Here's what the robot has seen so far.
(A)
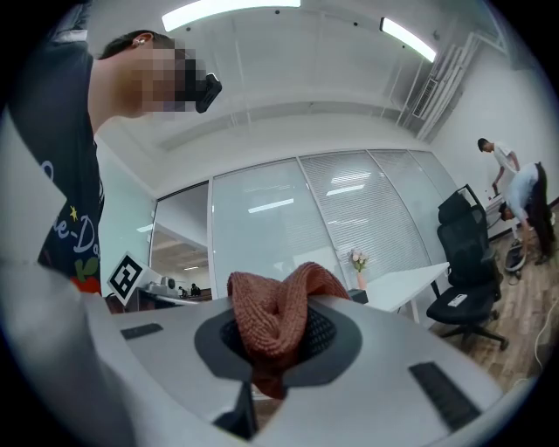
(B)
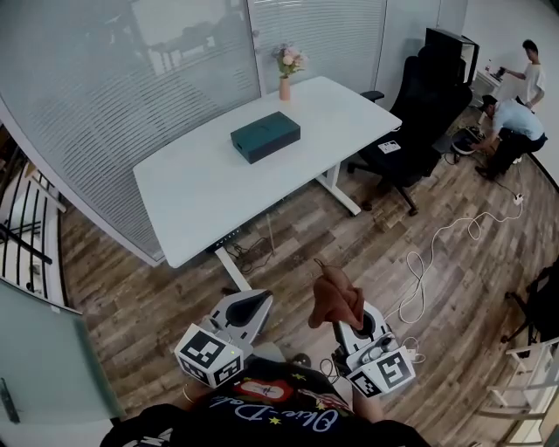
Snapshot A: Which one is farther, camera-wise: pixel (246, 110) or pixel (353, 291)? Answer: pixel (246, 110)
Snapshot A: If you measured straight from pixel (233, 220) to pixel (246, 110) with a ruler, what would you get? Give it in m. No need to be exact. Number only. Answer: 2.0
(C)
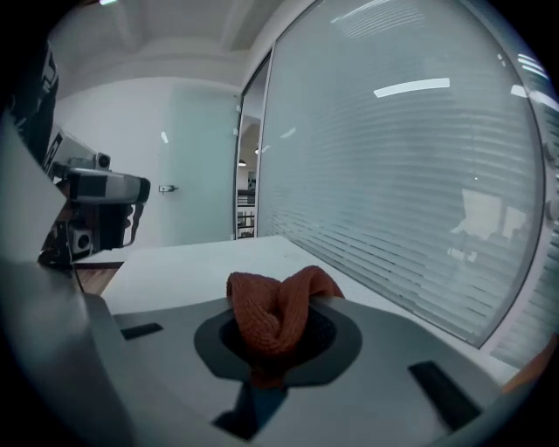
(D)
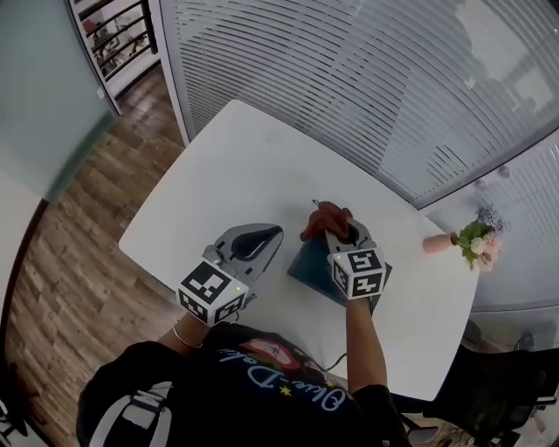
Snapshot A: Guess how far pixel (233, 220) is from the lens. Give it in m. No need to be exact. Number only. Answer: 1.3
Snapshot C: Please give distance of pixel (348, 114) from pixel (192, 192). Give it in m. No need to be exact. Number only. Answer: 1.7
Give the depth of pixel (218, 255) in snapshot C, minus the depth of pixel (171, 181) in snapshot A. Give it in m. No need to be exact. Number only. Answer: -1.2
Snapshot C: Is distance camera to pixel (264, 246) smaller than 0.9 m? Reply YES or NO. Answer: YES
